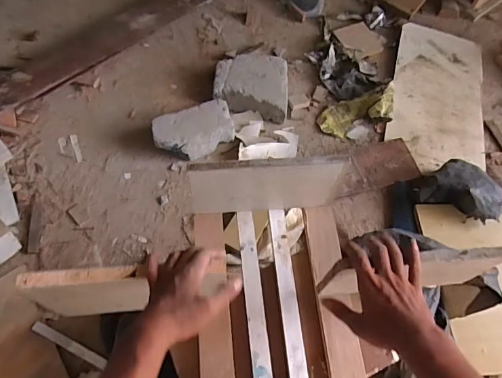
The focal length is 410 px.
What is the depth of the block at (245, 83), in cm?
115.3
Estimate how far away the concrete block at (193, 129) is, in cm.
105.9
